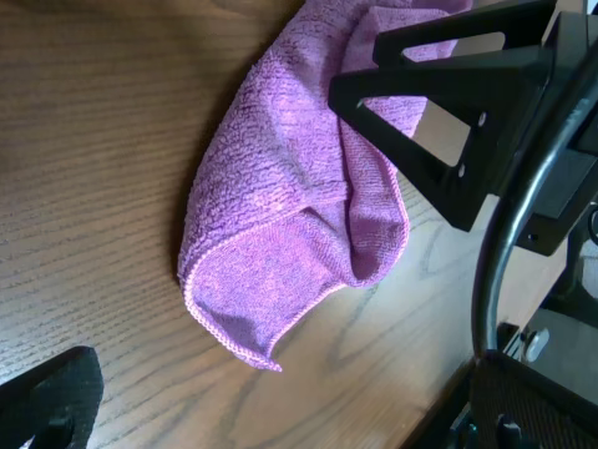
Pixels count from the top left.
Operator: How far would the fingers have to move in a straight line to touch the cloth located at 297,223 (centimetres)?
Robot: Roughly 13.7 centimetres.
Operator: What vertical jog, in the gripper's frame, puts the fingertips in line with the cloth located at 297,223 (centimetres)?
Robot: 2.7 centimetres down.
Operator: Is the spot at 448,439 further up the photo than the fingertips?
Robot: No.
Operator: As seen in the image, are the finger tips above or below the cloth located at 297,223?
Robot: Below.
